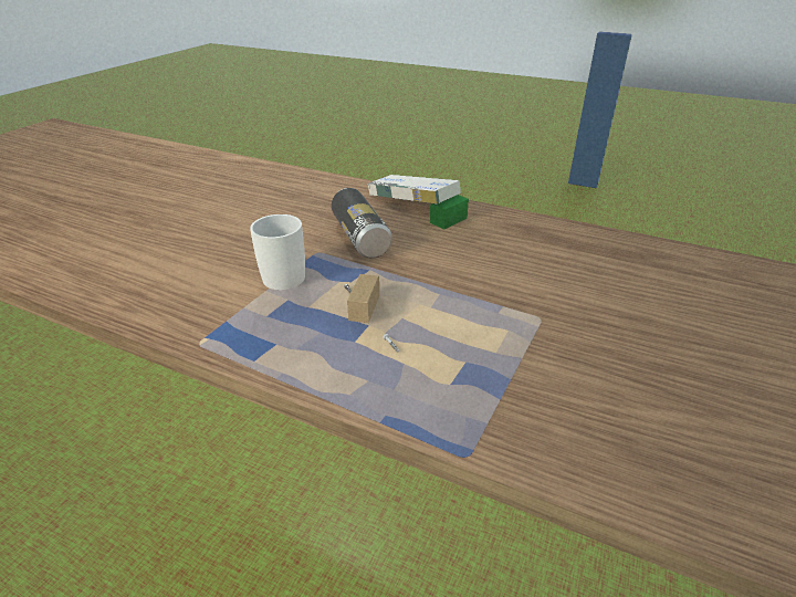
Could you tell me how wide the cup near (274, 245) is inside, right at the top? 0.057 meters
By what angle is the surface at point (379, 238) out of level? 90 deg
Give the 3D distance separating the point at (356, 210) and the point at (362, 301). 0.191 meters
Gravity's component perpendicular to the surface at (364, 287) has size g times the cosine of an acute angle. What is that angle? 0 deg
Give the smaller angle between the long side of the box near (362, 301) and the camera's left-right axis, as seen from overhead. 78 deg
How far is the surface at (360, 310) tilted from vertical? 0 deg
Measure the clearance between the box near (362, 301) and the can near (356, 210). 0.076 meters
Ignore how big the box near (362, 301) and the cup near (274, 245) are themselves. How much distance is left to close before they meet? 0.079 meters
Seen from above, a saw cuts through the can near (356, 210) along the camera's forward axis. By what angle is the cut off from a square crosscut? 69 deg
